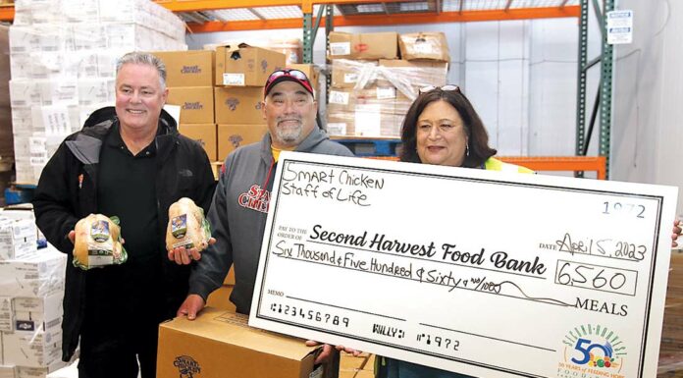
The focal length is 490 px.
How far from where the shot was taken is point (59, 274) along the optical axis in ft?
11.4

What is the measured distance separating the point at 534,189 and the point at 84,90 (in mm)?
4195

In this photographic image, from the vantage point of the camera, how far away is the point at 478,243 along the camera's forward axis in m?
1.44

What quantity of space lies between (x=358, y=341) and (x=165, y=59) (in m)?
3.37

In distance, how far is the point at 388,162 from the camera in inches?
61.5

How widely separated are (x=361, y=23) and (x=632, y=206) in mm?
4954

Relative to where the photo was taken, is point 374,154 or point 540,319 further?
point 374,154

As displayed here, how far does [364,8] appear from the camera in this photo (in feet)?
18.8

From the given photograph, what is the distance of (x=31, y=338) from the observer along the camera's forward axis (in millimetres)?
3336

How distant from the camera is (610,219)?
53.1 inches

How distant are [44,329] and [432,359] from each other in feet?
9.94

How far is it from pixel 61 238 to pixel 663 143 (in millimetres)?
3984

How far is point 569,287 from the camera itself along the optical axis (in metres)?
1.35

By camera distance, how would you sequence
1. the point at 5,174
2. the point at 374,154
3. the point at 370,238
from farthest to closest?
the point at 5,174
the point at 374,154
the point at 370,238

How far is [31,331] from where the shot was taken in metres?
3.34

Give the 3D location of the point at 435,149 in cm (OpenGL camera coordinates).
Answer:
(33, 14, -173)

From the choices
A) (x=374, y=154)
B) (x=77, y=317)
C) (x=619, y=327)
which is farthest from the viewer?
(x=374, y=154)

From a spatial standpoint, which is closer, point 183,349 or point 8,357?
point 183,349

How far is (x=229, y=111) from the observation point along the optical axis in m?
3.97

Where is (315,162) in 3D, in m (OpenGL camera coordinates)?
(-0.09, 0.09, -1.63)

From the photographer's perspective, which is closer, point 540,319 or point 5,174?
point 540,319

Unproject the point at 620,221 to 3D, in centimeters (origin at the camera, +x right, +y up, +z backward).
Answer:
(76, -9, -134)

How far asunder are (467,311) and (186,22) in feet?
19.7
